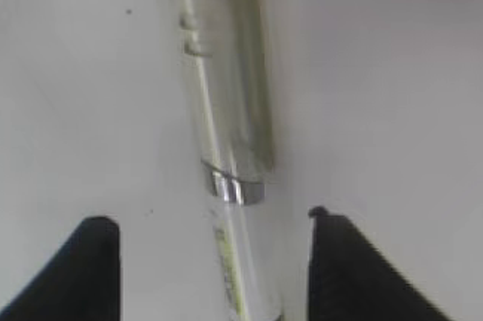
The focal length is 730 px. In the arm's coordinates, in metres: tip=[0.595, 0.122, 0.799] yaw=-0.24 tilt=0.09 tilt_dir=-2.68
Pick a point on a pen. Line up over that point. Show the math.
Pen: at (216, 0)
Spot straight below the gripper: (223, 180)
Error right in the picture ≈ -0.002 m
Error up in the picture ≈ 0.037 m
Picture right, in the arm's axes = (cos(yaw), sin(yaw)) = (cos(-0.24), sin(-0.24)) = (0.971, -0.238)
Picture up, in the arm's axes = (-sin(yaw), cos(yaw)) = (0.238, 0.971)
Move = error right * picture right + error up * picture up = -0.002 * (0.971, -0.238) + 0.037 * (0.238, 0.971) = (0.007, 0.036) m
Target = tip + move = (0.595, 0.122) + (0.007, 0.036) = (0.602, 0.158) m
Distance to move = sqrt(0.007^2 + 0.036^2) = 0.037 m
Lined up already (within 0.02 m)? 0.037 >= 0.02, so no
